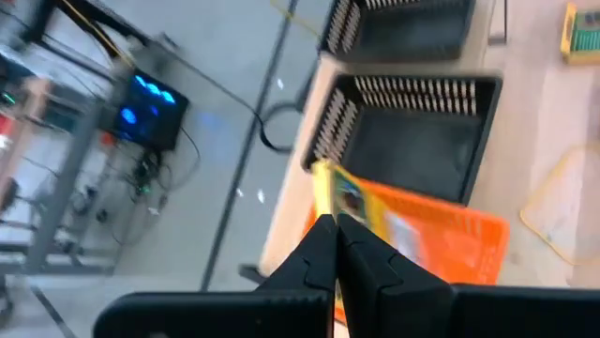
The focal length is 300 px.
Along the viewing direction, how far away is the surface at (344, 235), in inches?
Close to 3 in.

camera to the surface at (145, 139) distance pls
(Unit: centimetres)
Somewhere near 215 cm.

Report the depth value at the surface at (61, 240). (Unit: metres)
About 2.37 m.

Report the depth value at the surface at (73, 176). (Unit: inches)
I'd estimate 81 in.

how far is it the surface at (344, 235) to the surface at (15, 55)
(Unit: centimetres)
Best guess: 287 cm.

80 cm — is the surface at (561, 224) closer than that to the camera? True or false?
True

